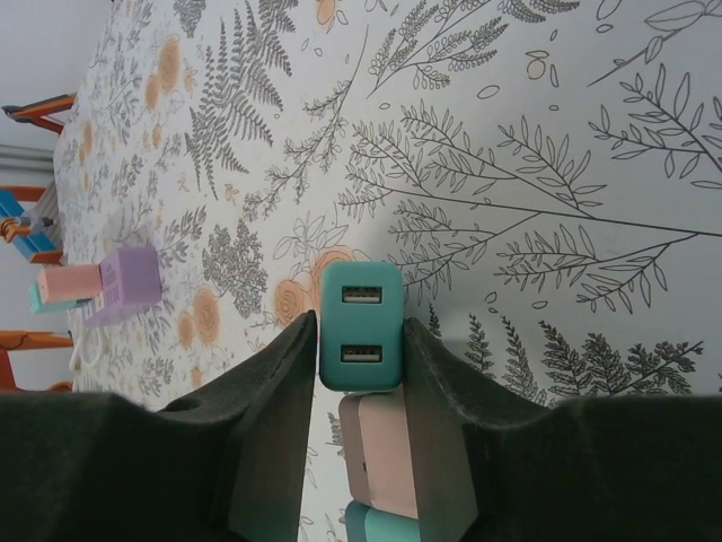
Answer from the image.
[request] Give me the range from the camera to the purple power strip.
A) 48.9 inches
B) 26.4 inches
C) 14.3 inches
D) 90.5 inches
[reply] C
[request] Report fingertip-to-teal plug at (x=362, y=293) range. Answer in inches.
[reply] 0.7 inches.
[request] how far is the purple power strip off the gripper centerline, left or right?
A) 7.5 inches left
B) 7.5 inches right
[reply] A
